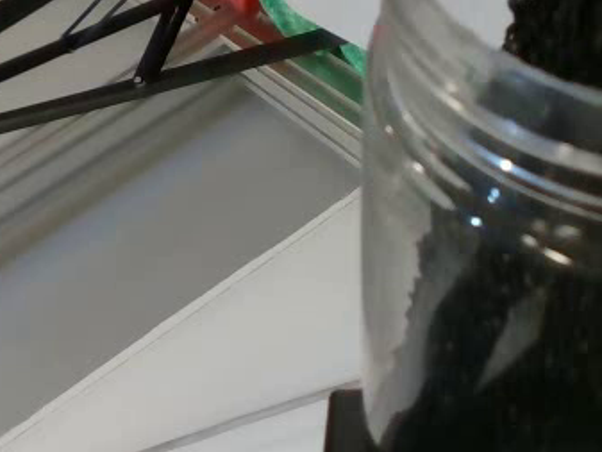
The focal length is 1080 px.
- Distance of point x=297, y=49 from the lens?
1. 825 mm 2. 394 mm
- 1. 825 mm
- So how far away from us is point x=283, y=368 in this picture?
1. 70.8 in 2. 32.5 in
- 2. 32.5 in
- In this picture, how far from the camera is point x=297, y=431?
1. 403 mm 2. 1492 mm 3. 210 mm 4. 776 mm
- 4. 776 mm
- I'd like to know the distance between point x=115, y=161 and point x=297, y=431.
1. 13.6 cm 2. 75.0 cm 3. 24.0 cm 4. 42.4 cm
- 4. 42.4 cm
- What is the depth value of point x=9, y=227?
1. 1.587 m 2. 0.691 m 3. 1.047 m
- 3. 1.047 m
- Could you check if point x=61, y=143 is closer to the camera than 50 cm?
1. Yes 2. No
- 2. No
